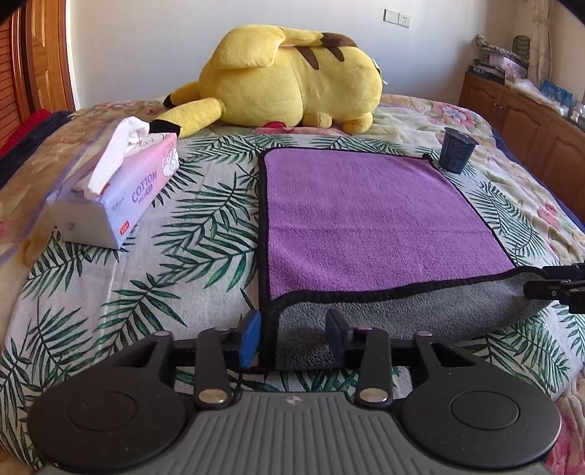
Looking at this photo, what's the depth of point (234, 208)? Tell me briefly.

Estimated at 10.4 in.

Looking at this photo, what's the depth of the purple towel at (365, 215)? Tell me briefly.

Estimated at 10.6 in.

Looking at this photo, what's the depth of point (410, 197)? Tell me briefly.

Estimated at 12.1 in.

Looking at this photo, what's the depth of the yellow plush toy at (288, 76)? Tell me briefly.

Estimated at 17.3 in.

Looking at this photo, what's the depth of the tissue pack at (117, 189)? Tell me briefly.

Estimated at 7.6 in.

